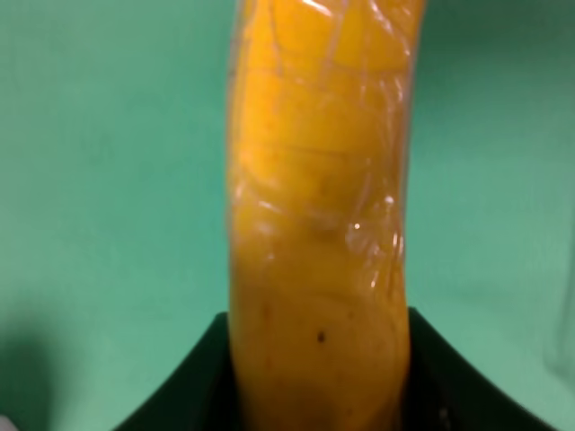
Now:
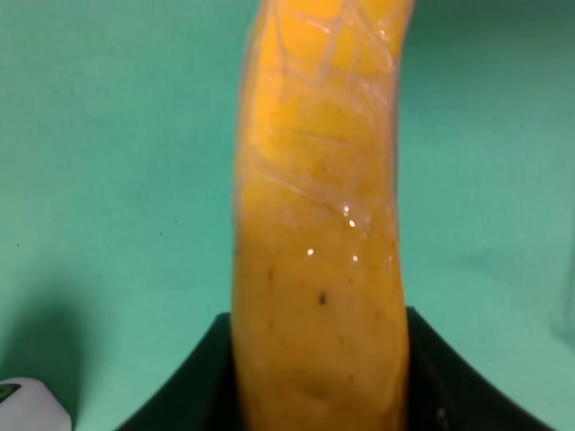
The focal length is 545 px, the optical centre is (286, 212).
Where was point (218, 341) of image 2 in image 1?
on the gripper
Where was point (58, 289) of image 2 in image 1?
[28, 319]
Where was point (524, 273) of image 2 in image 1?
[519, 306]
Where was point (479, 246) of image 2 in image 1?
[474, 278]
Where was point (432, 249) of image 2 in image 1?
[426, 280]
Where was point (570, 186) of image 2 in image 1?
[567, 218]
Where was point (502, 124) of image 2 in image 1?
[499, 153]
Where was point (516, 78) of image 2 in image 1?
[514, 106]
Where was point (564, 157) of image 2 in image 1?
[561, 188]
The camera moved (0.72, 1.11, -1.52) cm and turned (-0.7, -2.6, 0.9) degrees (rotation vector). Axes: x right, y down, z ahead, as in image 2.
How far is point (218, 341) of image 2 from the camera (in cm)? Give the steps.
Same point in image 1: it moves with the camera, so can't triangulate
Estimated depth: about 10.0 cm
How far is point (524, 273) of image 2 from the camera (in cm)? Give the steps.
Same point in image 1: (519, 306)
Lens distortion: small
Without the rotation = (519, 306) rotated by (0.7, 2.6, -0.9) degrees = (550, 297)
Parallax in x = 550 - 524 = 26 px
Pixels from centre = 550 - 286 = 264 px
Depth = (focal length * move right - pixels from centre * move ahead) / parallax = (545 * 0.72 - 264 * (-1.52)) / 26 = (392.4 - (-401.28)) / 26 = 793.68 / 26 = 30.5 cm
